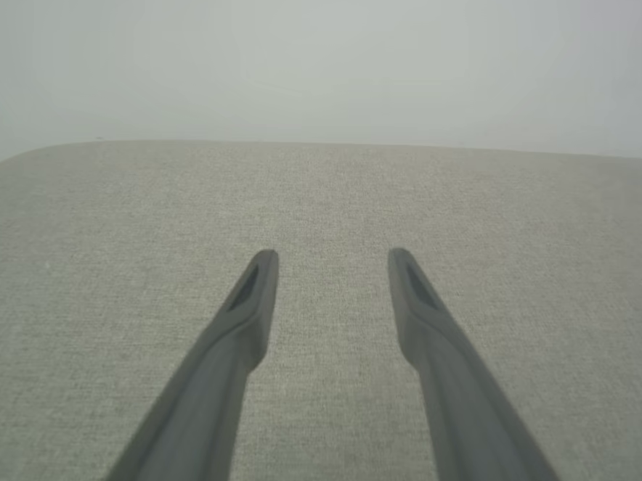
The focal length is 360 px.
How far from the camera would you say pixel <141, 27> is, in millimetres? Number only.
529

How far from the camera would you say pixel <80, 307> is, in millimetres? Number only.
226

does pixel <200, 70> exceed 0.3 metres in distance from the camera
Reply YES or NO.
YES.

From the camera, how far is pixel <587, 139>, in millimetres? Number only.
622

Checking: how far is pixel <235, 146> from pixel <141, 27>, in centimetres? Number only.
26

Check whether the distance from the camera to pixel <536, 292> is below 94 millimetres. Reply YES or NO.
NO.

